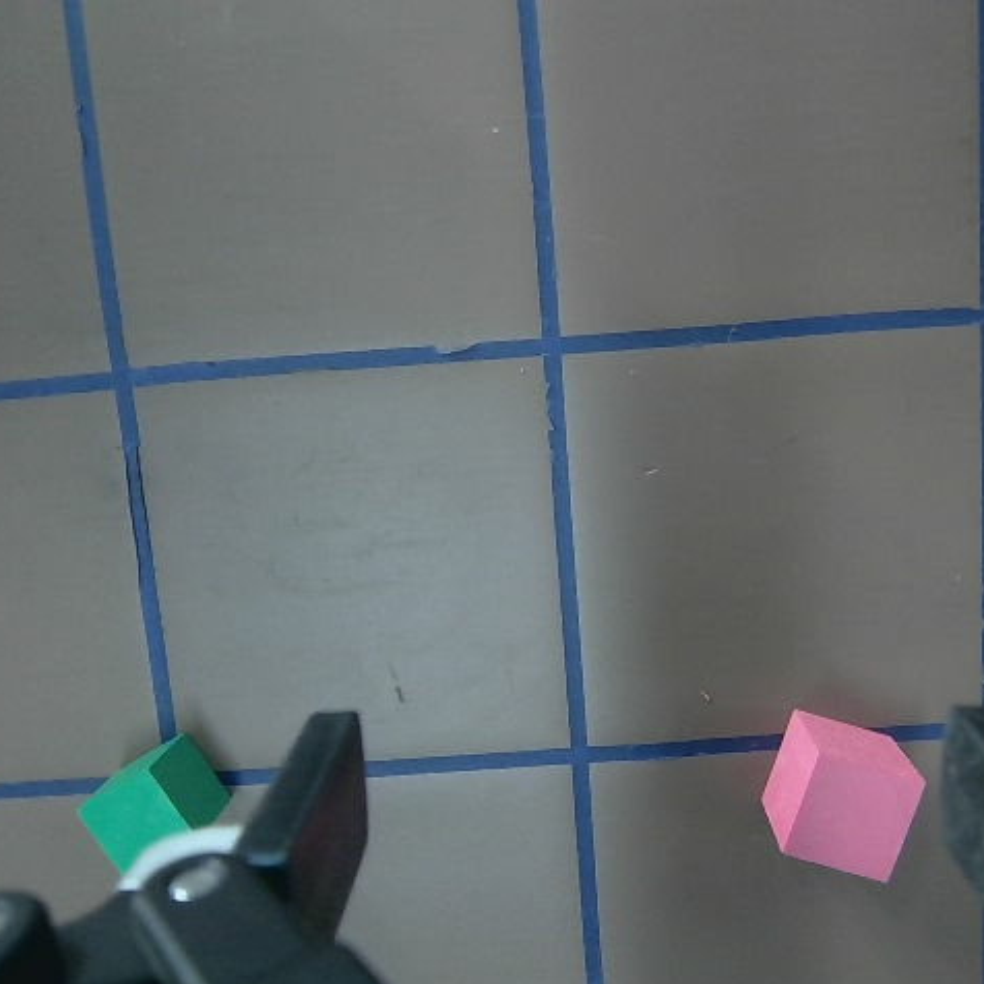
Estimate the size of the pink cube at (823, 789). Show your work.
Physical size ≈ 7.9 cm
Edge pixels: (771, 772), (910, 819)
Size in the image = √((910 − 771)² + (819 − 772)²) = 147 px
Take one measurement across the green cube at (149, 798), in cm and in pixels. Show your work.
Physical size ≈ 4.3 cm
Edge pixels: (129, 767), (172, 832)
Size in the image = √((172 − 129)² + (832 − 767)²) = 78 px
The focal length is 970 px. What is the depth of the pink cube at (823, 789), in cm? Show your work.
Depth = focal length × physical size / size in the image = 970 × 7.9 / 147 = 52.1 cm
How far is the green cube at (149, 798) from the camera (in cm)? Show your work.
Depth = focal length × physical size / size in the image = 970 × 4.3 / 78 = 53.5 cm
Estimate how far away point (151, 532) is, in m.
0.546
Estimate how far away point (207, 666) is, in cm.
55.8
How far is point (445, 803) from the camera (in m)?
0.570
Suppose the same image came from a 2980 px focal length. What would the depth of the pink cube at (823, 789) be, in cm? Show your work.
Depth = focal length × physical size / size in the image = 2980 × 7.9 / 147 = 160.1 cm
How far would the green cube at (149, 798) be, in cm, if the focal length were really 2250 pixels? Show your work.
Depth = focal length × physical size / size in the image = 2250 × 4.3 / 78 = 124.0 cm
